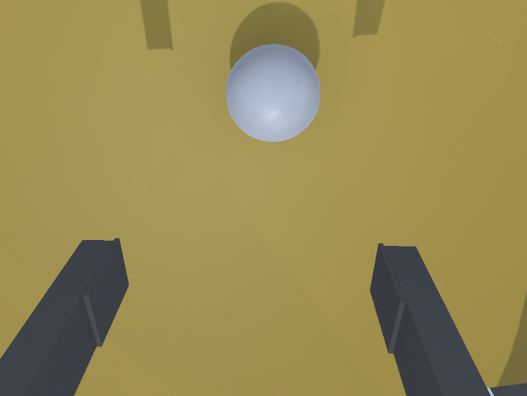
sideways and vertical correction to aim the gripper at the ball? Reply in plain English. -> Shift 0.3 in to the right and 1.4 in up.
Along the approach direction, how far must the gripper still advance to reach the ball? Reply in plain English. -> 2.2 in in the pointing direction.
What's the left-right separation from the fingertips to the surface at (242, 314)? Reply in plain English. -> Close to 0.5 in to the left.
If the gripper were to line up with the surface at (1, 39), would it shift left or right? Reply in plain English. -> I'd say left.
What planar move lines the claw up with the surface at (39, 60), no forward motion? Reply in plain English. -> Go 3.7 in to the left and 1.6 in up.
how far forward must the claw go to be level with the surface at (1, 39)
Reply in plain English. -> It's 3.2 in.
